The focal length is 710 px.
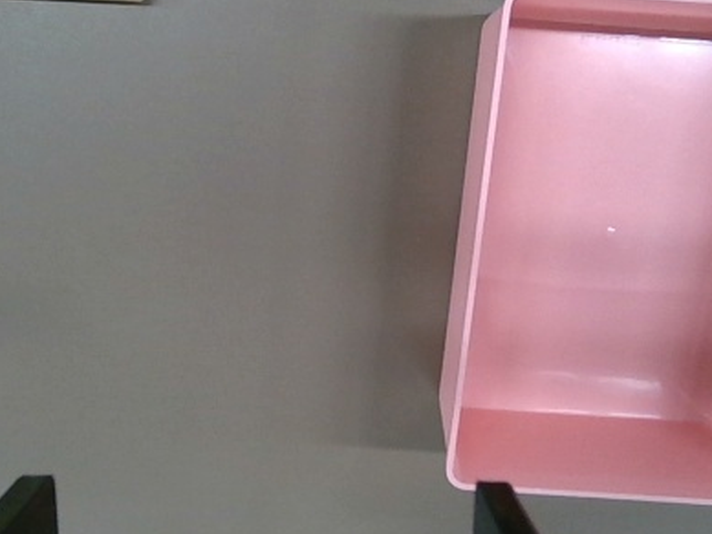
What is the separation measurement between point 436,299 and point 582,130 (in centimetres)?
16.4

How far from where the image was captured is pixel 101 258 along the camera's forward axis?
53.4 centimetres

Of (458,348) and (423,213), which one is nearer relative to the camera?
(458,348)

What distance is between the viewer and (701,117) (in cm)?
52.0

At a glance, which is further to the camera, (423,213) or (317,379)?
(317,379)

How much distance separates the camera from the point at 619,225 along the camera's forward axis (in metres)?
0.540

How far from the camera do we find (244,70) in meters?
0.500

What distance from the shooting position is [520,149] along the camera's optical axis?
0.521 m

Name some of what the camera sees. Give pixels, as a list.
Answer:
- bin (462, 255)

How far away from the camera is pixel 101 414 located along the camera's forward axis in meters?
0.570

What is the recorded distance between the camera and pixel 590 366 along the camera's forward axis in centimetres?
57.0

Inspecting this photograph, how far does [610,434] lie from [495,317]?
12.4cm

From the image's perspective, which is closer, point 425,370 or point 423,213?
point 423,213

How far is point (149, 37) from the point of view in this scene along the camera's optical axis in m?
0.491

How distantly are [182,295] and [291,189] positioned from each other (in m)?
0.120

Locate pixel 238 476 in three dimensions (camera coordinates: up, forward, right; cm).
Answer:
(-17.3, 58.9, -9.7)

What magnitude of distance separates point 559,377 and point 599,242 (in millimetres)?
112

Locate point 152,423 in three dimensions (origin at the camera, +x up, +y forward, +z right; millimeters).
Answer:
(-127, 573, -166)
